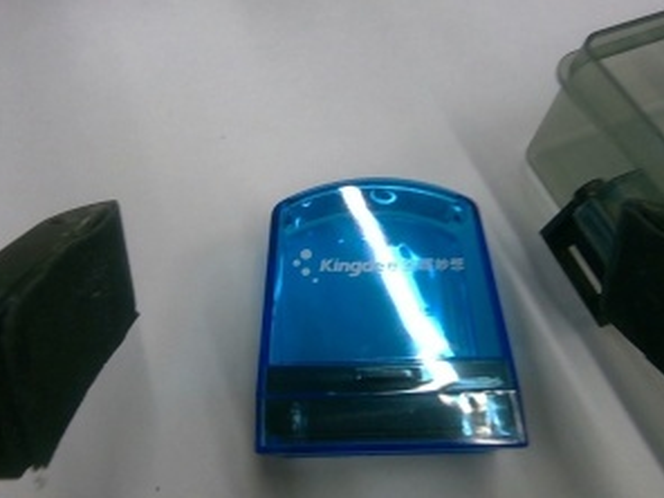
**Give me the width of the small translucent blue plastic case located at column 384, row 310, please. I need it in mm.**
48 millimetres

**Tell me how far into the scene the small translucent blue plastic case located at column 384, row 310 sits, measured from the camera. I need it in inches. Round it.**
4 inches

